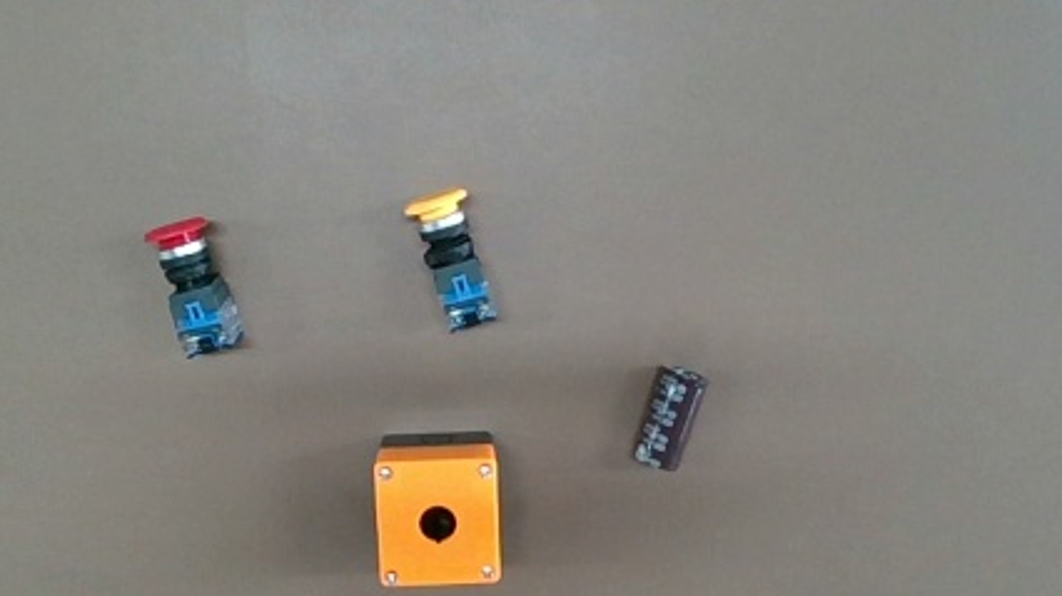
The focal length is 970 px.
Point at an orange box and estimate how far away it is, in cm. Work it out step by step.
Position in the image: (440, 527)
Opposite edges: (377, 512), (497, 507)
Apparent span = sqrt((497 - 377)^2 + (512 - 507)^2) = 120 px
Actual span: about 7.1 cm
Distance = focal length * actual span / apparent span = 970 * 7.1 / 120 = 57.4 cm
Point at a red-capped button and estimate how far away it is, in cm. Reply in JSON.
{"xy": [183, 233], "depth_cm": 56.2}
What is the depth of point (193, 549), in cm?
63.7
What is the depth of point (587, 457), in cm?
63.0
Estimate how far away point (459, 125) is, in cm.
58.6
